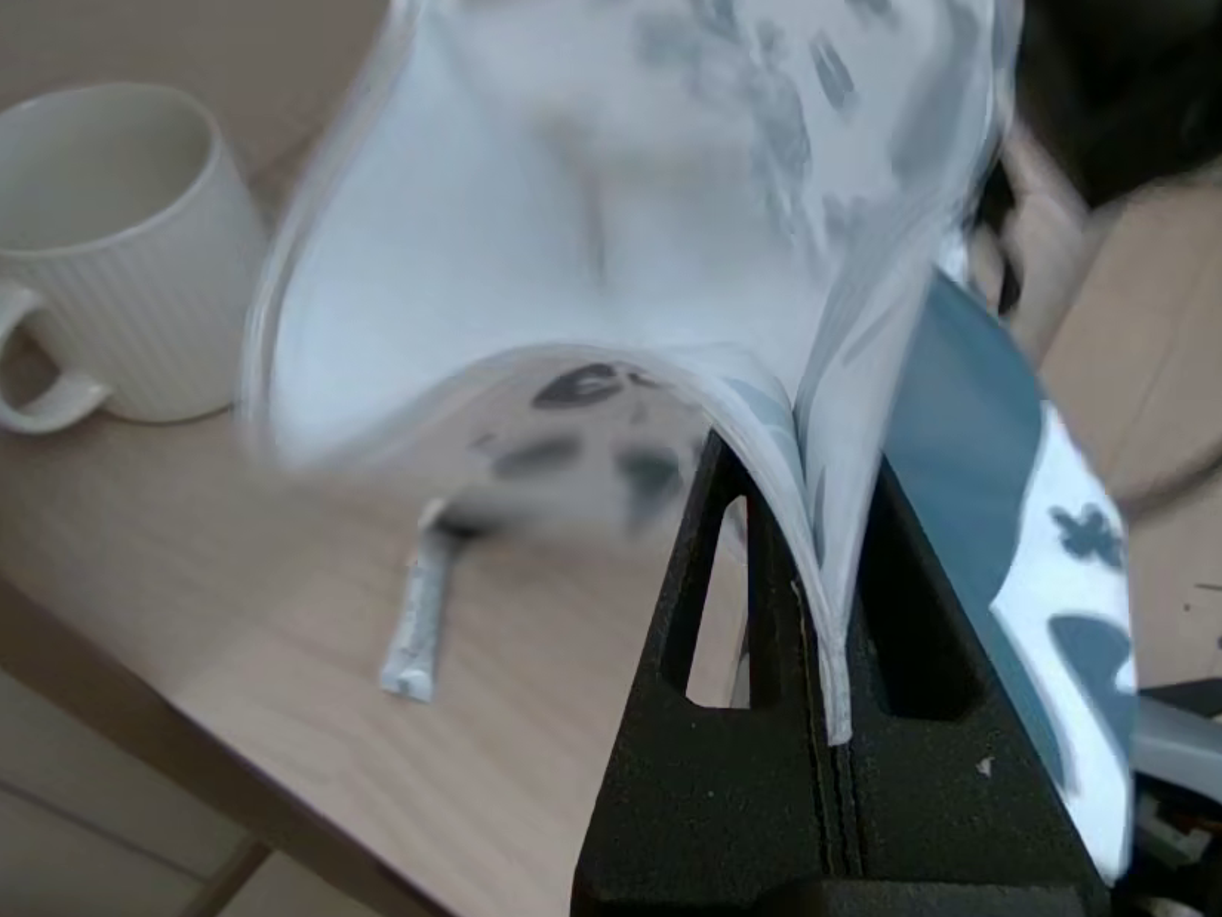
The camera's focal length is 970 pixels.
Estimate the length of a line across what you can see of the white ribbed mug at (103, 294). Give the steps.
Real size ≈ 12.5 cm
Edge pixels: (88, 87), (113, 413)
Apparent size = sqrt((113 - 88)^2 + (413 - 87)^2) = 327 px
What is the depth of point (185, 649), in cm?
33.3
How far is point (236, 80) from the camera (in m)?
0.47
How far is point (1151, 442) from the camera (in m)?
1.26
